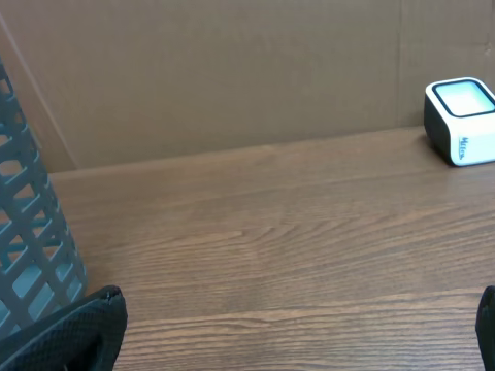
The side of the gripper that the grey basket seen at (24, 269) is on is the left.
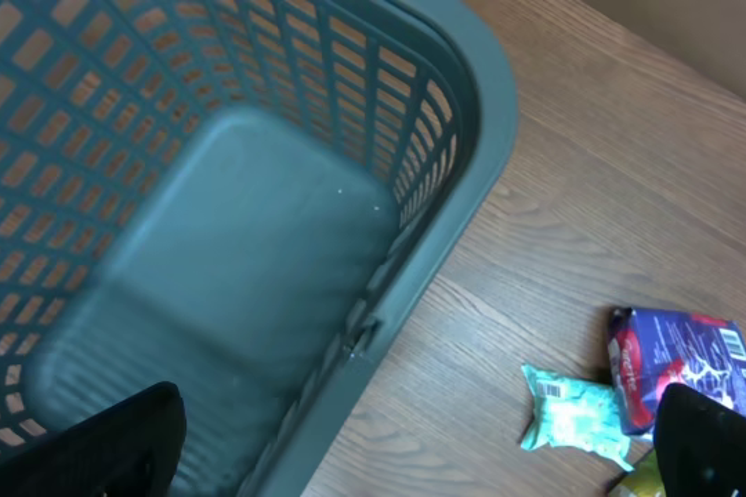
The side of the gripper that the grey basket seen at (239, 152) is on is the left.
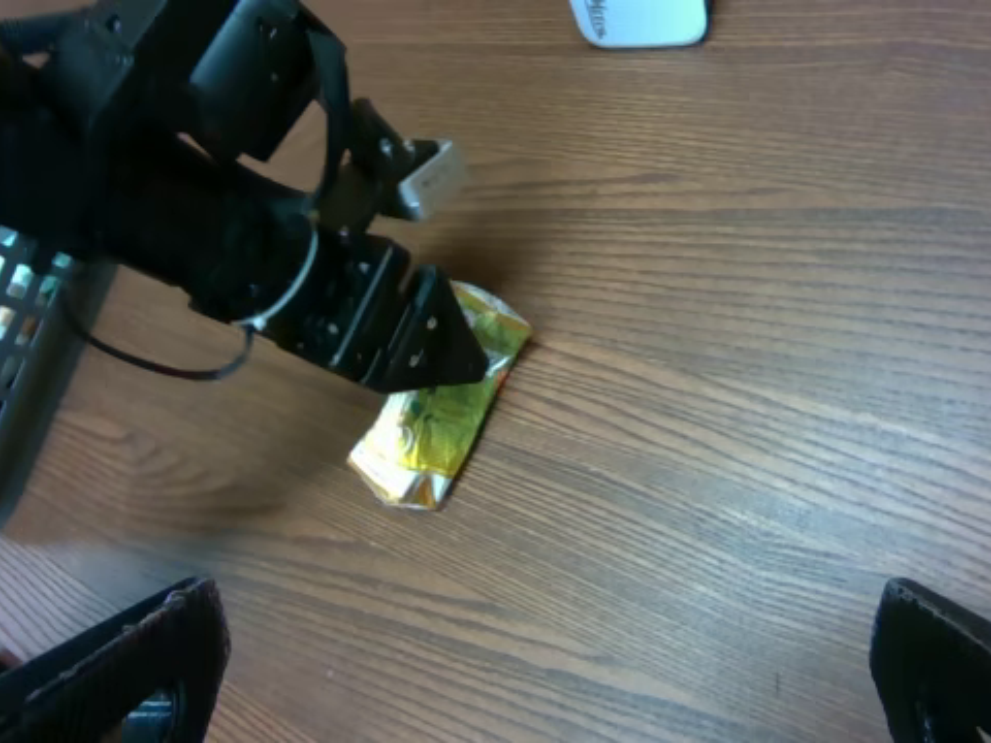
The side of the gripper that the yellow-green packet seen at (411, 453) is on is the left.
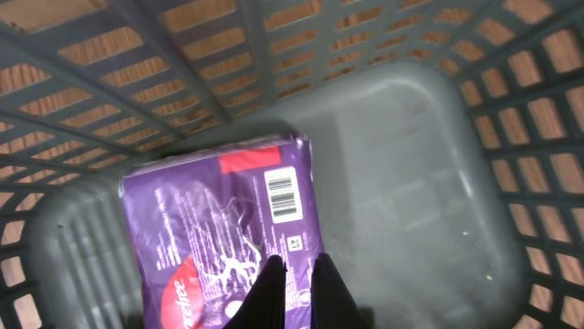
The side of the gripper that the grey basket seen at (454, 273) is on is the right.
